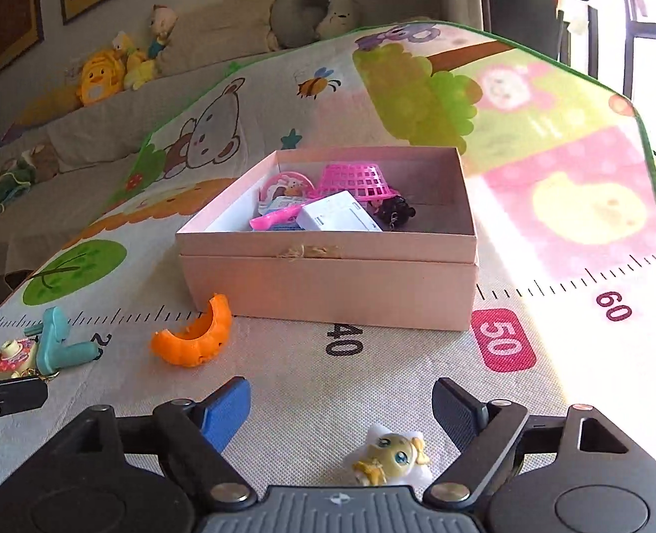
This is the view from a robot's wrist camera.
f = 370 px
### What distance separates point (147,83) from the camera? (Unit: mm)
1195 mm.

### Estimate the distance from the camera to point (322,437). (Unit: mm)
Approximately 175 mm.

### what is distance of point (576,349) to the camera
(Unit: mm)
It's about 195 mm away.

### Which one is less deep in the scene, point (124,102) or point (467,286)?
Closer: point (467,286)

